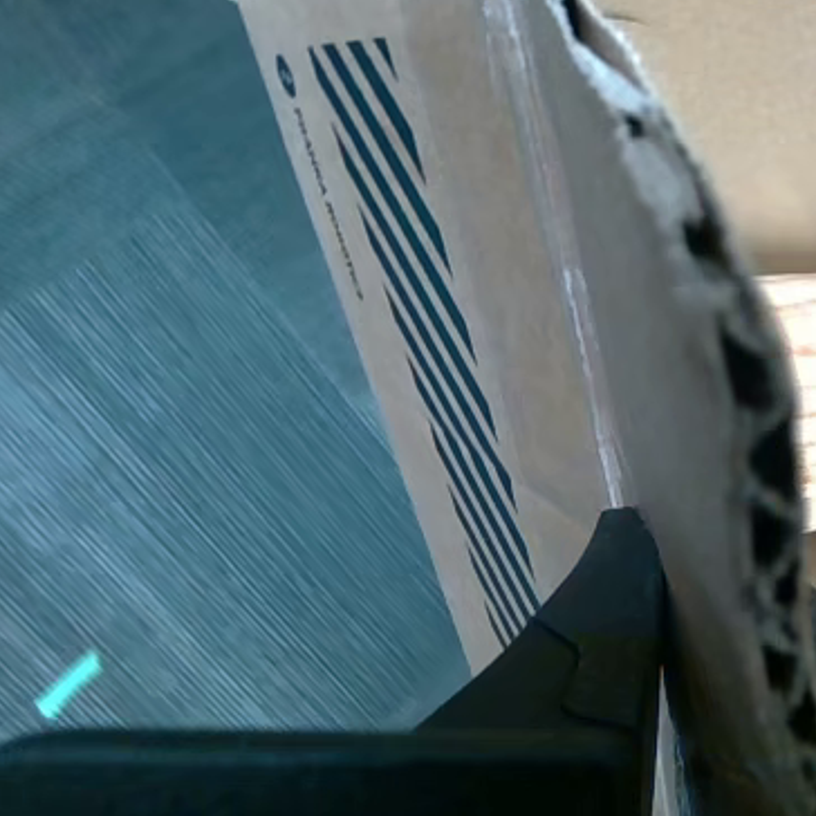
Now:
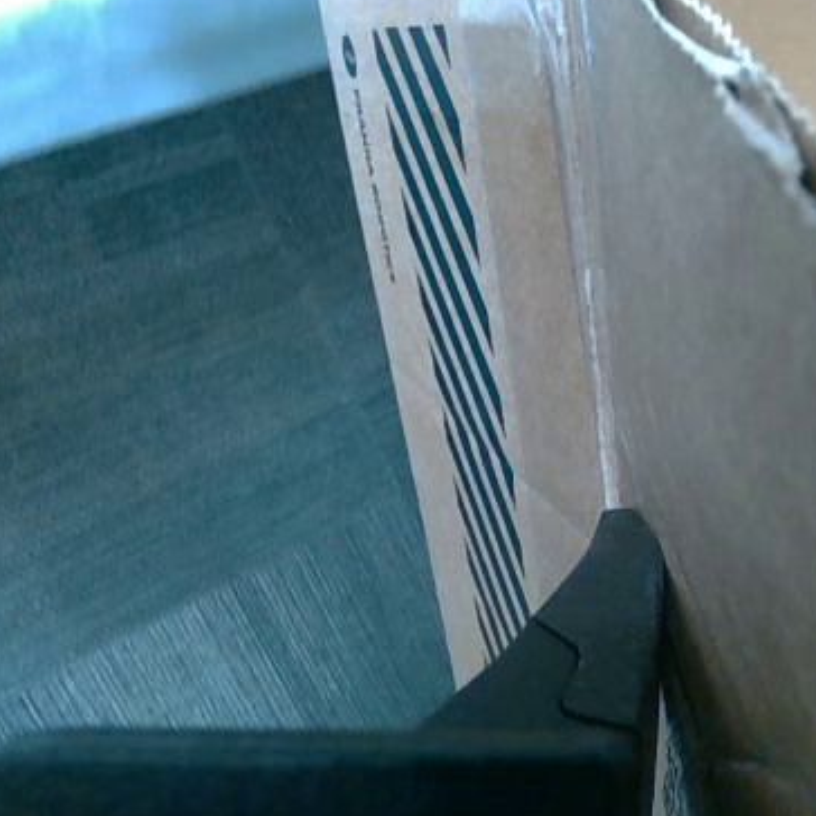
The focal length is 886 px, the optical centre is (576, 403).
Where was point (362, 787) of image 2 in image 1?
on the gripper
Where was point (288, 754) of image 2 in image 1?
on the gripper
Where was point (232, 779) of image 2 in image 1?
on the gripper
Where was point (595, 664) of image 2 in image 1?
on the gripper
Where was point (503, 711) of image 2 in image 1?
on the gripper
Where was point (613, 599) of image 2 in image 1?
on the gripper
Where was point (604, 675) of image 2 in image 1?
on the gripper
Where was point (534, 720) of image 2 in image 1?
on the gripper
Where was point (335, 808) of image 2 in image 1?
on the gripper
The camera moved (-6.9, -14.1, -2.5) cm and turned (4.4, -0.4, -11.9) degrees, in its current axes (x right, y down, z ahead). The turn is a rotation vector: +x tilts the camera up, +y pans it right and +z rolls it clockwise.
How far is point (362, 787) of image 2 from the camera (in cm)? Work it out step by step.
Same point in image 1: it moves with the camera, so can't triangulate
Depth by eye ≈ 3.4 cm
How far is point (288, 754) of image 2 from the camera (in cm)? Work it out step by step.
Same point in image 1: it moves with the camera, so can't triangulate
Depth by eye ≈ 3.4 cm
